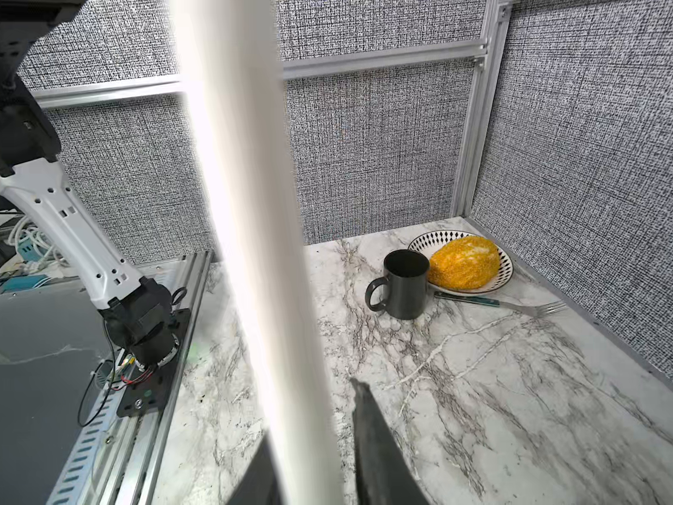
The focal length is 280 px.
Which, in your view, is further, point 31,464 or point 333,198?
point 333,198

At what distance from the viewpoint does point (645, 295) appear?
18.66 inches

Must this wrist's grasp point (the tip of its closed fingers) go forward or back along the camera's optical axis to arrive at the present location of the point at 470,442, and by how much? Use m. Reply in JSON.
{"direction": "forward", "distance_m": 0.281}

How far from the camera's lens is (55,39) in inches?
19.57

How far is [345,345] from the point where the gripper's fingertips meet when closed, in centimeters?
42.2

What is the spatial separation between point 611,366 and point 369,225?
1.848ft

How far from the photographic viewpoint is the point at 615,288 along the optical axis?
0.51m

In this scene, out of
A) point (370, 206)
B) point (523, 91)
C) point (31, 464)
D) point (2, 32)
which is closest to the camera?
point (2, 32)

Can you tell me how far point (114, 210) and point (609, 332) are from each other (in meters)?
1.05

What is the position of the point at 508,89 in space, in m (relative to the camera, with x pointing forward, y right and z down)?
(0.662, 0.399, -0.356)

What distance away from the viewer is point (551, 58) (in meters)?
0.55

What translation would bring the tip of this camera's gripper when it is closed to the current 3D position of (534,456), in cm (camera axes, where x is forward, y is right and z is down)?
(26.6, 24.6, 18.6)

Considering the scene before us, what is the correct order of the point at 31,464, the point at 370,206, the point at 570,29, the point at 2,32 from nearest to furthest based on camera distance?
the point at 2,32, the point at 31,464, the point at 570,29, the point at 370,206

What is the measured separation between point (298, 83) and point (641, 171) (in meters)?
0.63

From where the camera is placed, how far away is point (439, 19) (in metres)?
0.61

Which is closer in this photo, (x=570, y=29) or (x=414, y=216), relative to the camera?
(x=570, y=29)

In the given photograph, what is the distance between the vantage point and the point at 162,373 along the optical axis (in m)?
0.47

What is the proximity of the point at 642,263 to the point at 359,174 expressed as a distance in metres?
0.56

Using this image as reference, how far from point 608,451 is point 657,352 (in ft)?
0.71

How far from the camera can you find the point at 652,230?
45.3cm

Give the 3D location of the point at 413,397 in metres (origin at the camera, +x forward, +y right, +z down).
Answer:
(0.426, 0.112, 0.200)

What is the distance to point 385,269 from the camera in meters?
0.51

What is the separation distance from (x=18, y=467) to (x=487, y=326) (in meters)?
0.73

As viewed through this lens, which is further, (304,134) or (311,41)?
(304,134)

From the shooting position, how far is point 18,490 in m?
0.36

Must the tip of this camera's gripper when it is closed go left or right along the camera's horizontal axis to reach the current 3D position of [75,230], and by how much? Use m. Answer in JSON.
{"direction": "left", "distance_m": 0.343}

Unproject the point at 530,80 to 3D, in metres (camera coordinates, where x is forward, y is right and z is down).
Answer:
(0.606, 0.411, -0.342)
